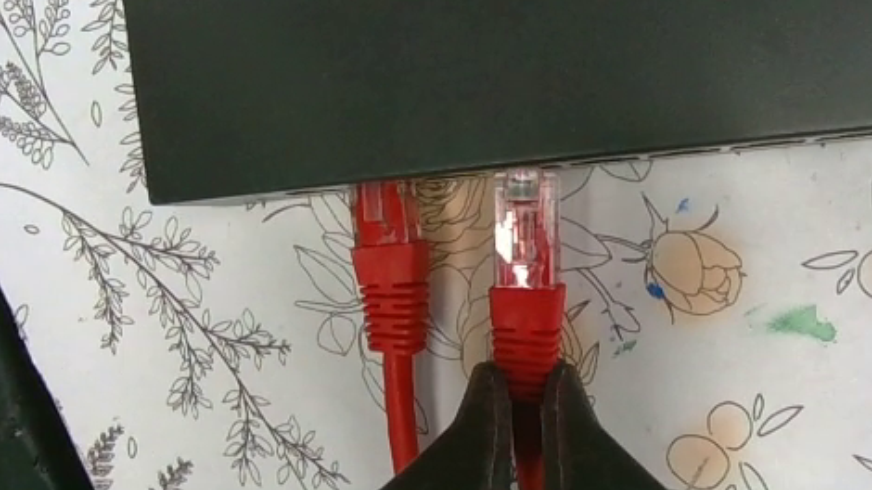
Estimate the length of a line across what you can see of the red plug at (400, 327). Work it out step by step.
True span ≈ 1.2 cm
Endpoints: (366, 327), (425, 327)
Span in pixels = 425 - 366 = 59 px
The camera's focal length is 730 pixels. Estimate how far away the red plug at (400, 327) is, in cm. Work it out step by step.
Depth = focal length × true span / span in pixels = 730 × 1.2 / 59 = 14.8 cm
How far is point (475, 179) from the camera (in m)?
0.152
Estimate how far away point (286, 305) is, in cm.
16.4
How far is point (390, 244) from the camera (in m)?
0.142
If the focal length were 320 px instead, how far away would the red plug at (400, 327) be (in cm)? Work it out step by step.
Depth = focal length × true span / span in pixels = 320 × 1.2 / 59 = 6.5 cm
